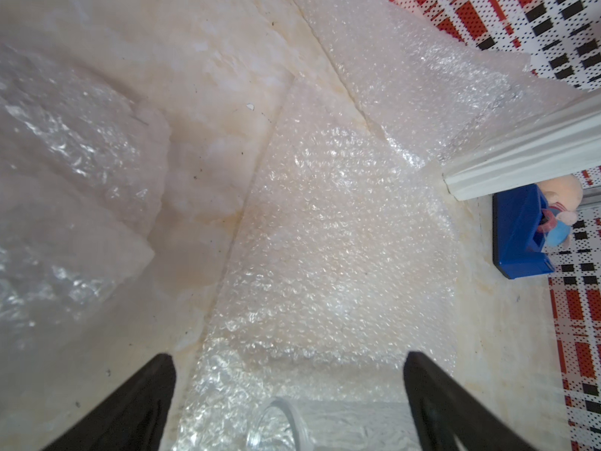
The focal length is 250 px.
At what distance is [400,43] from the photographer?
12.86 inches

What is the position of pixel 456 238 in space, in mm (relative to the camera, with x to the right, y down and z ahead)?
(237, 19, 401)

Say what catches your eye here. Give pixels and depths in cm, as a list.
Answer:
- blue tape dispenser (521, 235): 45.9 cm
- bubble wrap (334, 241): 24.7 cm

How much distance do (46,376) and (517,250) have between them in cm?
59.6

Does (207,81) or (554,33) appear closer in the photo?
(207,81)

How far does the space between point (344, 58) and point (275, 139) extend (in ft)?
0.49

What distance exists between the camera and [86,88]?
0.10 metres

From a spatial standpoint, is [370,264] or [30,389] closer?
[30,389]

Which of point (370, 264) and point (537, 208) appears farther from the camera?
point (537, 208)

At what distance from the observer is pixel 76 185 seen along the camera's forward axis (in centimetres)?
10.3

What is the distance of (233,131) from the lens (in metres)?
0.20

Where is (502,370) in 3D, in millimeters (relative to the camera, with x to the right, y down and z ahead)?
(311, 210, 410)

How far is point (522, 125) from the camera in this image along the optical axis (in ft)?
1.10

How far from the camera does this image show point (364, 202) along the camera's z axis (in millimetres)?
284

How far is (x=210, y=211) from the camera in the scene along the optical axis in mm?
182

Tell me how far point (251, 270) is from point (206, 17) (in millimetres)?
203

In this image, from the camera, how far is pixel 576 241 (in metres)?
0.69

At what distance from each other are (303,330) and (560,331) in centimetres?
77.9
